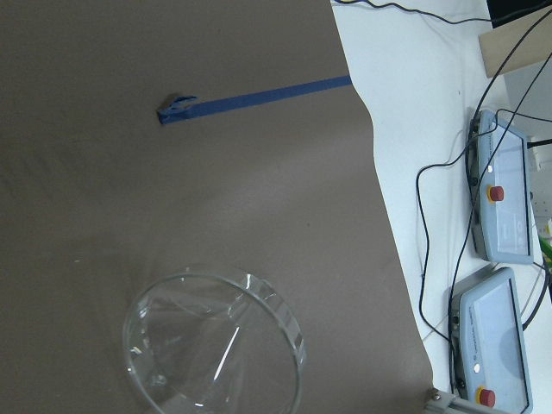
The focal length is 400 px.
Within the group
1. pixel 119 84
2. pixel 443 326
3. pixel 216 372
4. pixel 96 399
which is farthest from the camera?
pixel 443 326

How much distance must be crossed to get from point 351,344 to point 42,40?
34.8 cm

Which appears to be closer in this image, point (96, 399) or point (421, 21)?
point (96, 399)

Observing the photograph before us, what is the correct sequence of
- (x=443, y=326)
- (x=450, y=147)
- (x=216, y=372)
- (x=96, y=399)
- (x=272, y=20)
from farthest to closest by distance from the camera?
(x=450, y=147), (x=443, y=326), (x=272, y=20), (x=216, y=372), (x=96, y=399)

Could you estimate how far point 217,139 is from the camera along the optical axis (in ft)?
1.03

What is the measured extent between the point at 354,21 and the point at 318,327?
0.45 meters

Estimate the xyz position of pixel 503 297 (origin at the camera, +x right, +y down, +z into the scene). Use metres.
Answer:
(0.420, 0.162, 0.741)

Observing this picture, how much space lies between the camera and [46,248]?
0.24 metres

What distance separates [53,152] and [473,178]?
704mm

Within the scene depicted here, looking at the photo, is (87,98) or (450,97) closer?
(87,98)

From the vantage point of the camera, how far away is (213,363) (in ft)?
0.97

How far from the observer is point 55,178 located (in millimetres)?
242

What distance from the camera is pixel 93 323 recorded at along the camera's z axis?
24.9 cm

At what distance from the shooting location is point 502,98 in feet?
2.86

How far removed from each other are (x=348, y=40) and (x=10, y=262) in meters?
0.51

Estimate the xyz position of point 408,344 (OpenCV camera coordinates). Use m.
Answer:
(0.145, 0.148, 0.439)

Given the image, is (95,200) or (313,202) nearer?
(95,200)

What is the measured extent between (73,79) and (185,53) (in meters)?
0.09

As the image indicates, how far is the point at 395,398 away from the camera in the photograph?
420 millimetres

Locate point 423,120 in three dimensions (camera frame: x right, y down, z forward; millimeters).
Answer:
(248, -150, 675)

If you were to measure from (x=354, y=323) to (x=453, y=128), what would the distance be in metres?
0.49

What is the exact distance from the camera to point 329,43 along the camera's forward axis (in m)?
0.41

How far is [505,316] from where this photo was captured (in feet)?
2.44
